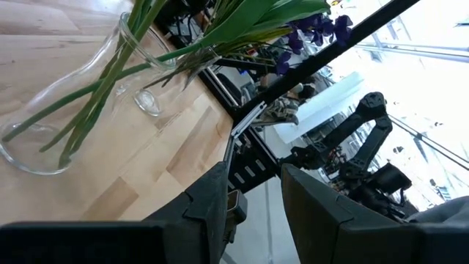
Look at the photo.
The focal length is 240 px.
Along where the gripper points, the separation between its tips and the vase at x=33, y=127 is 0.073 m.
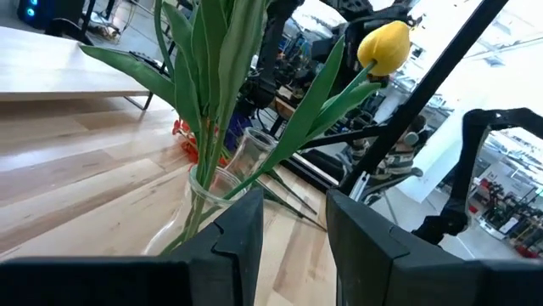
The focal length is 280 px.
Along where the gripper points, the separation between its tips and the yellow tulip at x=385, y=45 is 0.112 m.
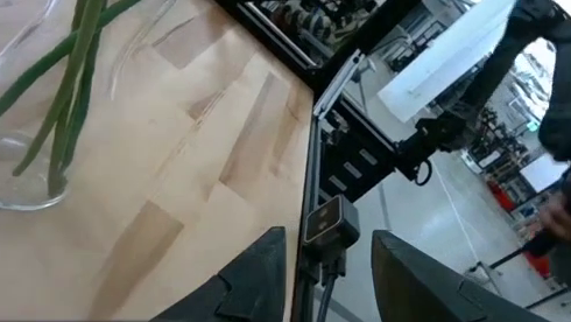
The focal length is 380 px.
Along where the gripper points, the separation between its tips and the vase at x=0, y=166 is 0.077 m.
